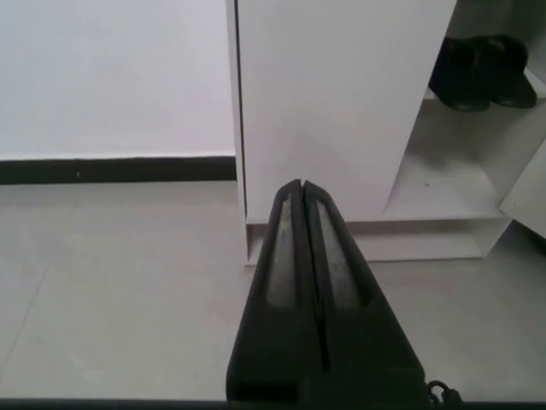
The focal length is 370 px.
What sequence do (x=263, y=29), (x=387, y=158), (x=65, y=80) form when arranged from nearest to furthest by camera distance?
(x=263, y=29), (x=387, y=158), (x=65, y=80)

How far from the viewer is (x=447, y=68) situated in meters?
0.487

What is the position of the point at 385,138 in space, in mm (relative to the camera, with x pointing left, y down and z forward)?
(-136, -81, 450)

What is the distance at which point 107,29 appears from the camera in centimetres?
55.1

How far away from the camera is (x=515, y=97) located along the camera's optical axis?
1.469ft

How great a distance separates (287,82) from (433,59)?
0.153 m

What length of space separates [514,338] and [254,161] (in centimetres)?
48.8

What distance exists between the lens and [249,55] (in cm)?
36.4

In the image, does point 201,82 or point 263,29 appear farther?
point 201,82

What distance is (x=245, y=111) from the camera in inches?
16.05

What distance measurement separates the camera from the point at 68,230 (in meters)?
0.657

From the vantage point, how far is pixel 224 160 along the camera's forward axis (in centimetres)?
71.8

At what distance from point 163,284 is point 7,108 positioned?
402 mm

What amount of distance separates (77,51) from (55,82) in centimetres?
7.1

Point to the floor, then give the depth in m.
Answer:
[80,296], 0.577 m

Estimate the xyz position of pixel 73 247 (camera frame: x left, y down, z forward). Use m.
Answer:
(0.348, 0.074, 0.635)

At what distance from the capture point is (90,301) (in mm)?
573

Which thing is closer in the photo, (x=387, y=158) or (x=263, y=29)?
(x=263, y=29)
